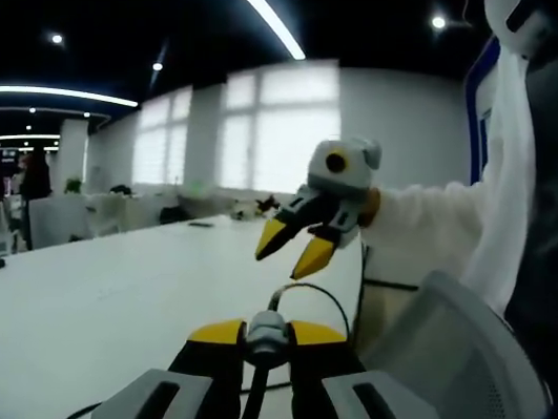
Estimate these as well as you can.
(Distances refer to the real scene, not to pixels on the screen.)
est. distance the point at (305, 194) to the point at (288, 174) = 241 cm
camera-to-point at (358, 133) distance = 230 cm
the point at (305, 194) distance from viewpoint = 27 cm
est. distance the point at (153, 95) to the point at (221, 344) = 460 cm
